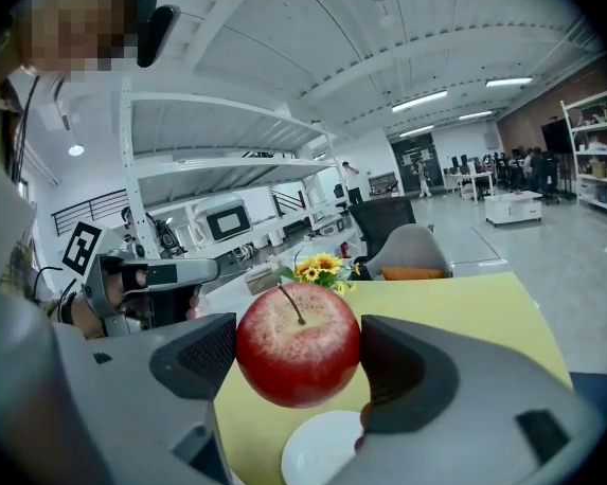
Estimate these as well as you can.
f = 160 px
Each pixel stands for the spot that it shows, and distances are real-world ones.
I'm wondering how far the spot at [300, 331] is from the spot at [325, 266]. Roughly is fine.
383 millimeters
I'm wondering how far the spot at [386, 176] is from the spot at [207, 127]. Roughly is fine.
4777 millimeters
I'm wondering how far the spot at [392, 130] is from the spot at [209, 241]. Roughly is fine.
6090 millimeters
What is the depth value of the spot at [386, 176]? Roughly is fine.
4279 millimeters
